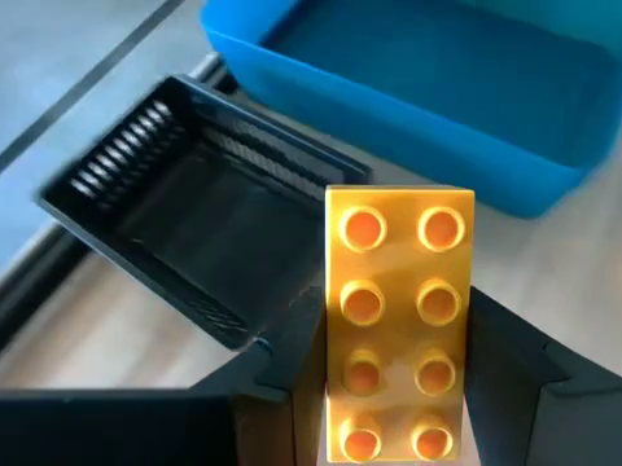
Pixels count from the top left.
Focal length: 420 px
**Question:** Work out how far the yellow eight-stud brick at (398, 298) is from the camera's viewpoint.
**Answer:** 8.3 cm

**Question:** Need depth of the surface at (105, 60) from the camera.
**Answer:** 159.8 cm

**Question:** How far into the scene is the surface at (64, 218), counting from the camera?
**Answer:** 23.6 cm

**Question:** What's the depth of the surface at (26, 29) in this frame?
**Answer:** 179.4 cm

